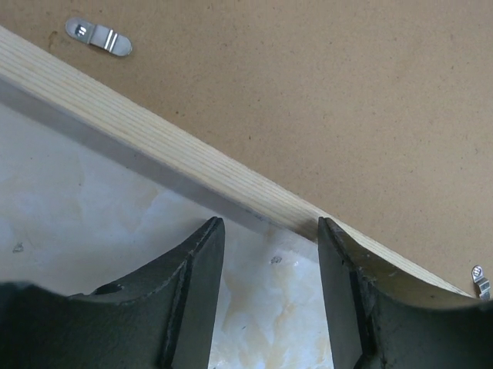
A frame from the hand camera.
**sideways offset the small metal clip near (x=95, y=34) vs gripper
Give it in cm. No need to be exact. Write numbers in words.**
Left by seven centimetres

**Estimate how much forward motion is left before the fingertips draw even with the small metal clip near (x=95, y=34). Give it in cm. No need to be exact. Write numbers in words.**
Five centimetres

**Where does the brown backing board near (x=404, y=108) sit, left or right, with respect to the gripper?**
Right

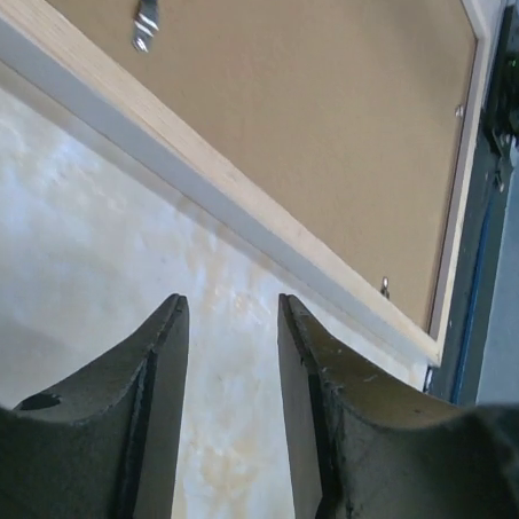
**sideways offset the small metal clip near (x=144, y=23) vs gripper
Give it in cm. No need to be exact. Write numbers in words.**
Left by four centimetres

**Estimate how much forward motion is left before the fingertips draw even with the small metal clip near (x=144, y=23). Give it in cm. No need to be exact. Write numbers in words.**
Eleven centimetres

